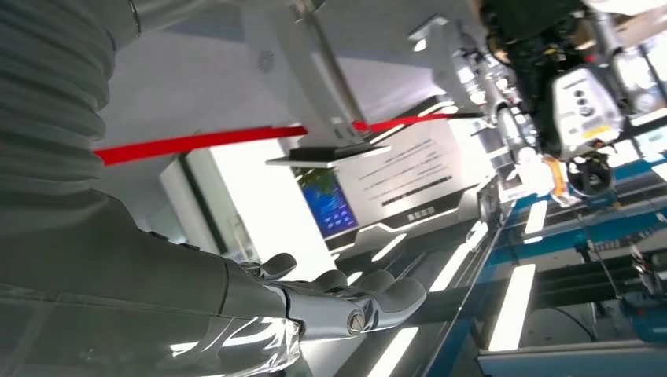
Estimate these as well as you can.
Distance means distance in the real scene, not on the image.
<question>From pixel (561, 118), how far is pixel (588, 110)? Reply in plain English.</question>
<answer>~0.12m</answer>
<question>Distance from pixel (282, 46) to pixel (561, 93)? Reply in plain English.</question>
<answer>Roughly 1.36m.</answer>
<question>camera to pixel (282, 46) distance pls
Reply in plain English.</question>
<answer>1.42m from the camera.</answer>
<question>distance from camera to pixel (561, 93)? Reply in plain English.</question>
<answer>Around 1.69m.</answer>
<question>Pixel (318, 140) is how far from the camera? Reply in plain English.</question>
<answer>Roughly 1.42m from the viewpoint.</answer>
